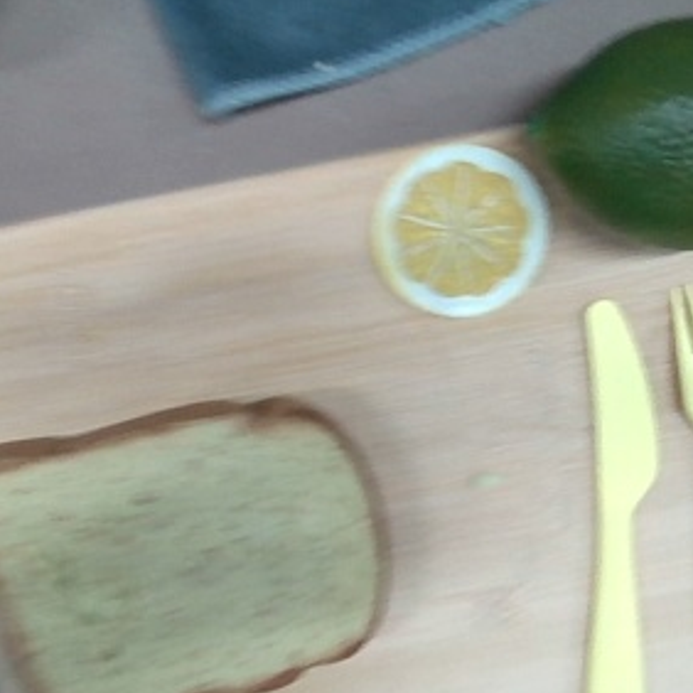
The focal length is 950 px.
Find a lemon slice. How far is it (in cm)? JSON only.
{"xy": [460, 224], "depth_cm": 32.2}
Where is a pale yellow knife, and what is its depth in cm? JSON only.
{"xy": [620, 387], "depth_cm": 34.1}
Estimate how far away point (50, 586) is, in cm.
34.4
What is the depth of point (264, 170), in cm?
32.9
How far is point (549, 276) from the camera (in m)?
0.331
